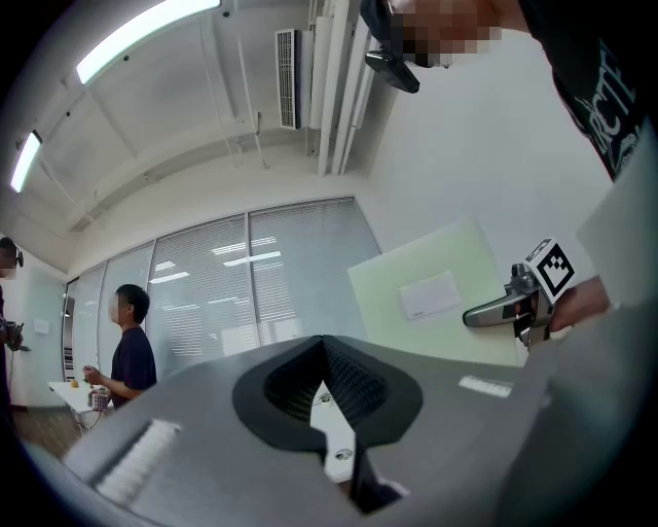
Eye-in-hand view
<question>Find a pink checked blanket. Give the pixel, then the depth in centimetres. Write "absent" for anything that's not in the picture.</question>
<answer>absent</answer>
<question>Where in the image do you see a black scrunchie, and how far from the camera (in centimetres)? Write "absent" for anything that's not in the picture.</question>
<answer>absent</answer>
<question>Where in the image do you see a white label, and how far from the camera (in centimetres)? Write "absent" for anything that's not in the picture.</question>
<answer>(x=431, y=297), 24 centimeters</answer>
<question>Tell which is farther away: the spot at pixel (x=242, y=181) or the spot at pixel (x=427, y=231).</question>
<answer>The spot at pixel (x=242, y=181).</answer>
